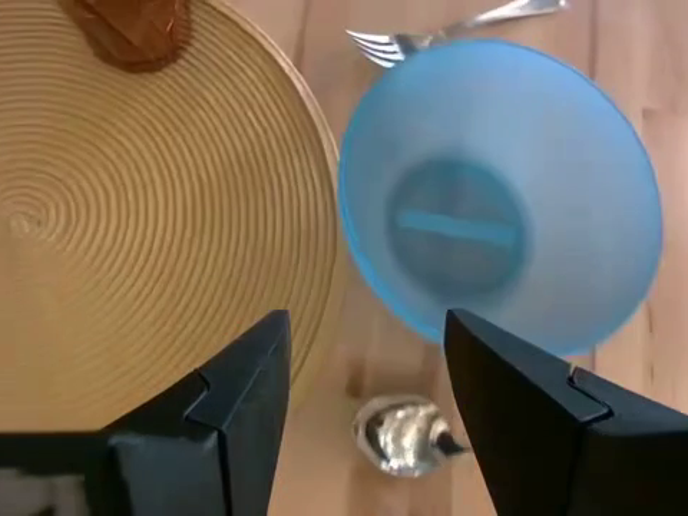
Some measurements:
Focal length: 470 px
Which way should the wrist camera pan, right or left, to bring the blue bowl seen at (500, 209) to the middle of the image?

right

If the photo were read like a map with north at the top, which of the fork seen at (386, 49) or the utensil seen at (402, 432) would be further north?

the fork

